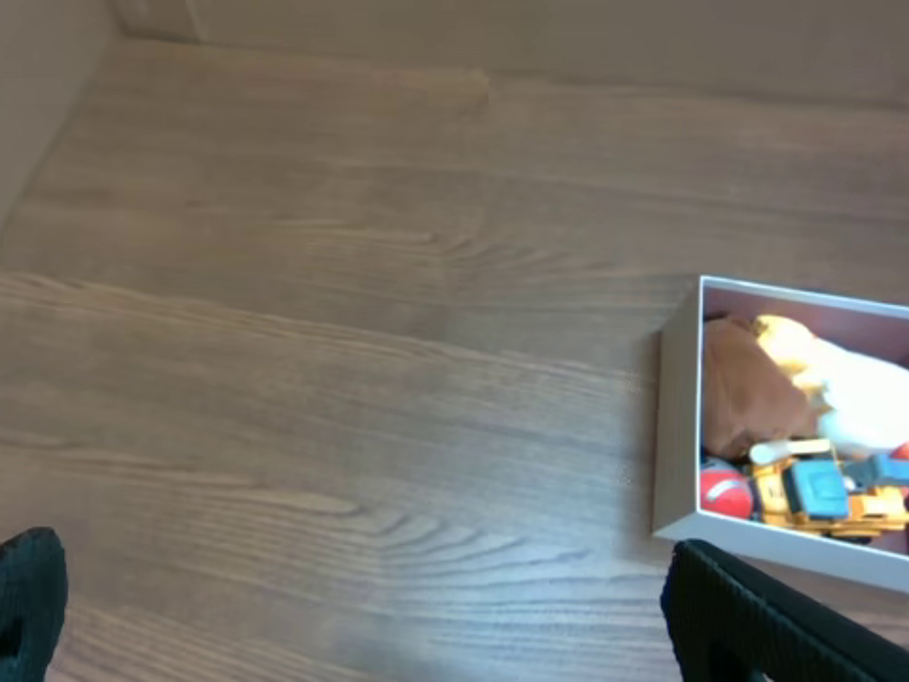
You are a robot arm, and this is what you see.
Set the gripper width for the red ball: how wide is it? 3.9 cm
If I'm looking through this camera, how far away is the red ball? 44.2 cm
